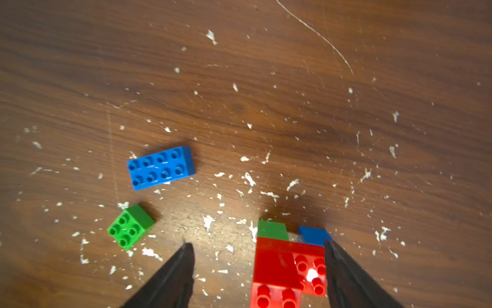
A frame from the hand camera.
Could you tell me how far to the left or right the long blue lego brick at (166,166) is from the fingers?
For the long blue lego brick at (166,166): 96 millimetres to the left.

Which way to the green leg brick at (134,221) from the tool tip, left or right?
Going by the photo, left.

With 40 millimetres more along my pointing direction, would I still be short of the green leg brick at (134,221)? (yes/no)
Yes

Along the gripper's pointing direction, how far is the fingertip plane from the long blue lego brick at (166,166)?
Approximately 99 millimetres.

